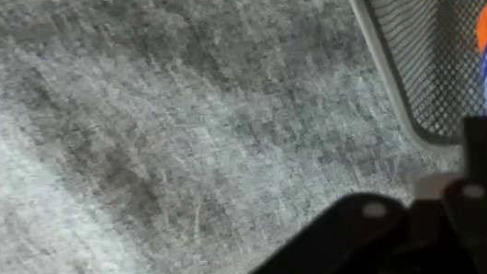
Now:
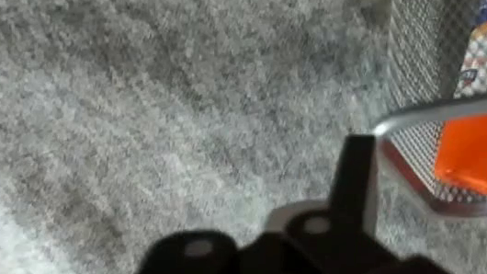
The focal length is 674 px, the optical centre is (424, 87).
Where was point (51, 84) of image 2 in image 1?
[98, 68]
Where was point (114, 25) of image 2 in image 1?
[152, 17]
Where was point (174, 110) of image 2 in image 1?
[204, 91]
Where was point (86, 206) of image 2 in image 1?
[127, 173]
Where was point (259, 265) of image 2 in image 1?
on the gripper
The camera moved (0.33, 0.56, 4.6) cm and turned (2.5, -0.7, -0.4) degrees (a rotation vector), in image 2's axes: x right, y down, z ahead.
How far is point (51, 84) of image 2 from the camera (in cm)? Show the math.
In image 1: (98, 68)
Lens distortion: small
With the camera's turn undone = (98, 68) rotated by (-2.5, 0.7, 0.4) degrees = (108, 95)
Parallax in x = 108 - 51 = 57 px
Pixels from centre = 108 - 424 = -316 px
Depth = (focal length * move right - pixels from centre * move ahead) / parallax = (674 * 0.33 - (-316) * 4.6) / 57 = (222.42 - (-1453.6)) / 57 = 1676.02 / 57 = 29.4 cm
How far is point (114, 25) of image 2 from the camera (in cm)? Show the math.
In image 1: (152, 17)
Lens distortion: small
With the camera's turn undone = (152, 17) rotated by (-2.5, 0.7, 0.4) degrees = (163, 45)
Parallax in x = 163 - 114 = 49 px
Pixels from centre = 163 - 424 = -261 px
Depth = (focal length * move right - pixels from centre * move ahead) / parallax = (674 * 0.33 - (-261) * 4.6) / 49 = (222.42 - (-1200.6)) / 49 = 1423.02 / 49 = 29.0 cm
